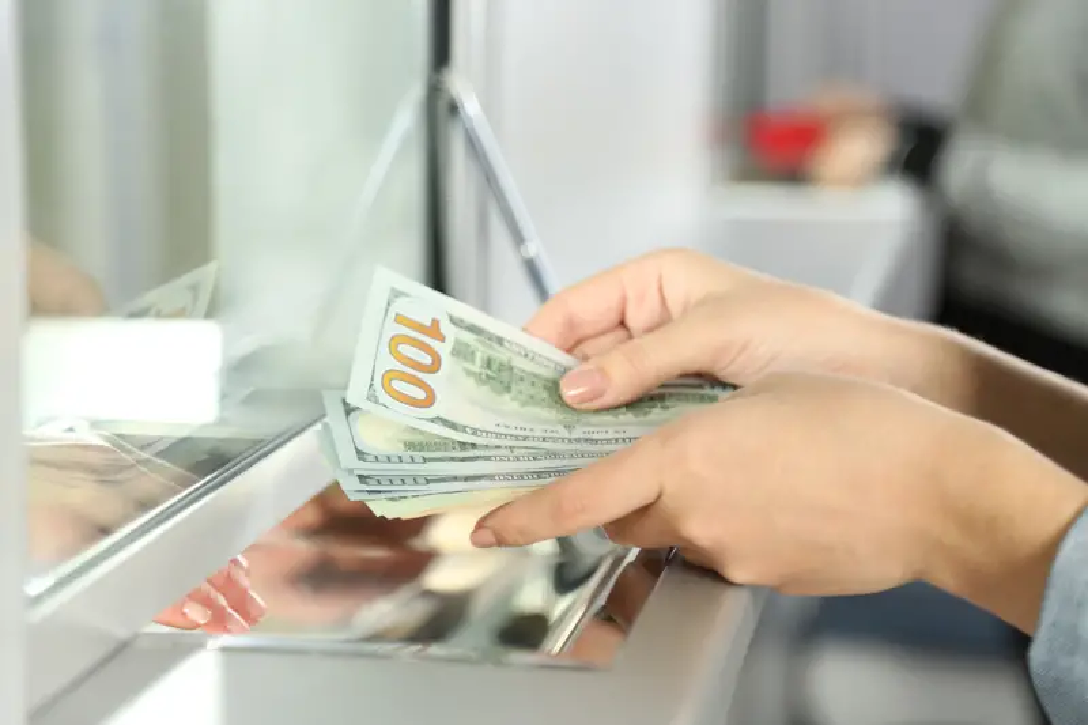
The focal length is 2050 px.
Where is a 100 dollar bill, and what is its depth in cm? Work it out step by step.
Position in the image: (484, 377)
Opposite edges: (359, 342), (716, 401)
Size in pixels = √((716 − 359)² + (401 − 342)²) = 362 px
Physical size ≈ 14.5 cm
Distance from the camera = focal length × physical size / size in pixels = 2050 × 14.5 / 362 = 82.1 cm
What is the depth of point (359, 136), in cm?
96.4
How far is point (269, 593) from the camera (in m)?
0.77
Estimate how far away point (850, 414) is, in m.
0.76
